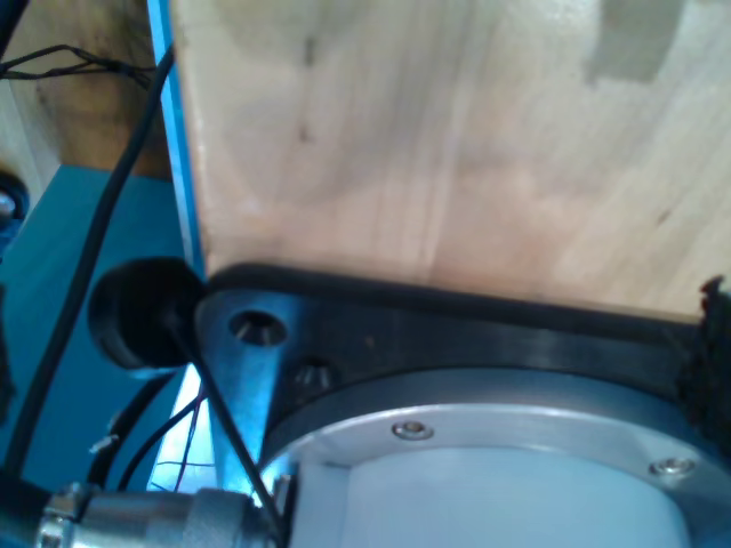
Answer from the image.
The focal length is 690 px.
how far away is the wooden board at (457, 137) from the camera in this shot
Roughly 106 millimeters from the viewpoint.
Compute the norm of the vector from the spot at (672, 369) to the wooden board at (457, 137).
approx 67 millimeters
I'd like to know which is nearer the camera: the spot at (551, 18) or the black base plate at (480, 331).
The spot at (551, 18) is in front.
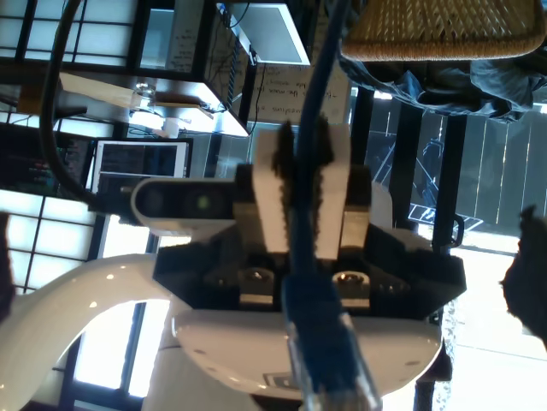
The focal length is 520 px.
how far away is the spot at (418, 177) from the camera in this shot
Roughly 2779 millimeters from the viewpoint.
Compute the norm of the vector from the spot at (418, 177) to the spot at (473, 328).
approx 1140 millimeters
I'd like to know which is nearer the camera: the spot at (179, 158) or the spot at (278, 19).
The spot at (278, 19) is in front.
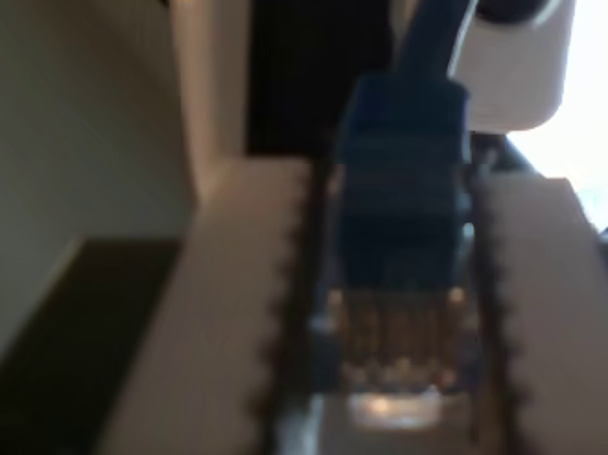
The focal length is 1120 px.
how far away is the spot at (352, 306) from the camera in this shot
Roughly 107 millimeters from the viewpoint.
Compute the norm of the vector from the spot at (424, 317) to the spot at (308, 225).
approx 14 millimeters
I'd like to know which is nearer the camera: the spot at (251, 417) or the spot at (308, 225).
The spot at (251, 417) is in front.
